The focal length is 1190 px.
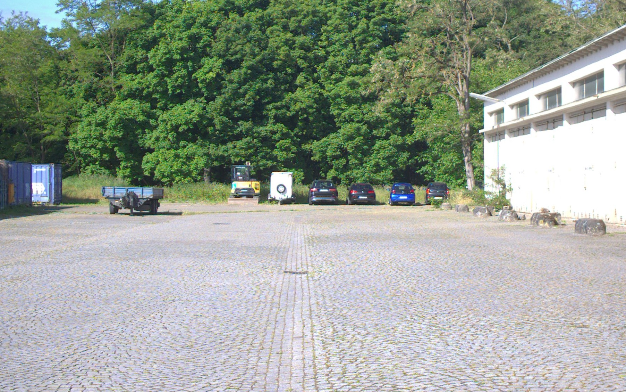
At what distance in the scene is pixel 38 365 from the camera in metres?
10.1

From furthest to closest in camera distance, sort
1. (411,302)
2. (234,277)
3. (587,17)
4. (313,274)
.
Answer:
(587,17) > (313,274) > (234,277) > (411,302)

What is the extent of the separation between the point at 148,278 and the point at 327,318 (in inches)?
256

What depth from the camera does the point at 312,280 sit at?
19.8 m

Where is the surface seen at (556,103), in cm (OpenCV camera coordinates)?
(940, -355, 4595)

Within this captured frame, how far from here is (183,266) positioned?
22.1 meters

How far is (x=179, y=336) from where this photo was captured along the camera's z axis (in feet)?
39.5

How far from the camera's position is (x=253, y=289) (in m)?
17.8

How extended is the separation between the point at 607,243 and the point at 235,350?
16.9 metres

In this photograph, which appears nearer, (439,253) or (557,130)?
(439,253)

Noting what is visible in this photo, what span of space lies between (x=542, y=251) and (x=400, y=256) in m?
2.89

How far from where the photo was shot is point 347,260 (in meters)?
24.1

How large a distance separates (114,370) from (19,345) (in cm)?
196

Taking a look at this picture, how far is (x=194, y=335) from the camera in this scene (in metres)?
12.1

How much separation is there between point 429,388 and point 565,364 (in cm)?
155

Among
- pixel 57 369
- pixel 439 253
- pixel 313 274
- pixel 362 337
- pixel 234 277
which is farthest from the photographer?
pixel 439 253

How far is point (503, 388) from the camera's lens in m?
8.77

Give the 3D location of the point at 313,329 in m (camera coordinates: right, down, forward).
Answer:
(0.00, 1.42, 12.72)

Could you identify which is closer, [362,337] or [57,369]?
[57,369]

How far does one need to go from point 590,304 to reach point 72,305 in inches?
254

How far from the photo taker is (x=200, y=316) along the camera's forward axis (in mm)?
13901

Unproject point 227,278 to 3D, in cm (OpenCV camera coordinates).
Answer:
(-145, 137, 2003)

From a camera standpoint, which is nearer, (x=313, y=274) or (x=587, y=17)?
(x=313, y=274)
